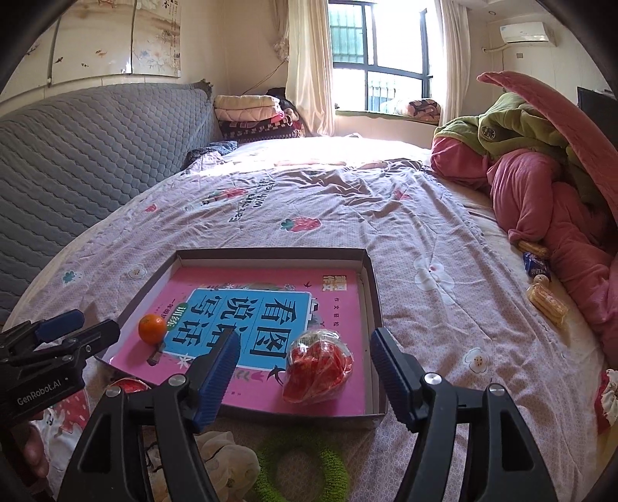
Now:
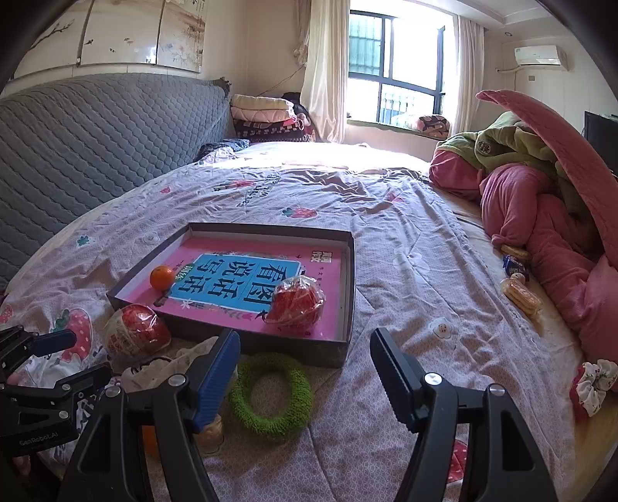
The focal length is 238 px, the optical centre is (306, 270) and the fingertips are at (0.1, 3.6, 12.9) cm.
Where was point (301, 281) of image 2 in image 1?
[321, 342]
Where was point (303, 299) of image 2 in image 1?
[327, 370]
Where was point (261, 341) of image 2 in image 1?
[281, 419]
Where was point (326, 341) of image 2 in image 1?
[360, 416]
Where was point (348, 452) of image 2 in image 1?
out of view
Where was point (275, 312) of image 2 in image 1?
[294, 389]
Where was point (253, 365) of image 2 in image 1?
[276, 447]
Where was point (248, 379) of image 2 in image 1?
[271, 462]
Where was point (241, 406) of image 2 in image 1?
[269, 496]
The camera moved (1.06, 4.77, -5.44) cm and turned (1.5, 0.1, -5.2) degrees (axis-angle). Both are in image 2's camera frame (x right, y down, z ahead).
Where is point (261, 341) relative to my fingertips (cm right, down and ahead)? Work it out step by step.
Match in image 1: (281, 419)
Lens distortion: too large to triangulate
Estimated depth ≈ 19.8 cm
Right of the camera ≈ -3.9 cm
Down from the camera ≈ 6.1 cm
From the fingertips = (right, down, depth) - fingertips = (-3.9, 6.1, 19.8) - (0.1, 3.6, 12.9) = (-4.0, 2.5, 6.9) cm
Would closing now pinch that exact spot? no
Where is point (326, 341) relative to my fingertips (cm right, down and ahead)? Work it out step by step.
Match in image 1: (360, 416)
Lens distortion: too large to triangulate
Estimated depth ≈ 18.8 cm
Right of the camera ≈ 1.7 cm
Down from the camera ≈ 5.8 cm
From the fingertips = (right, down, depth) - fingertips = (1.7, 5.8, 18.8) - (0.1, 3.6, 12.9) = (1.6, 2.2, 5.9) cm
Would closing now pinch that exact spot? no
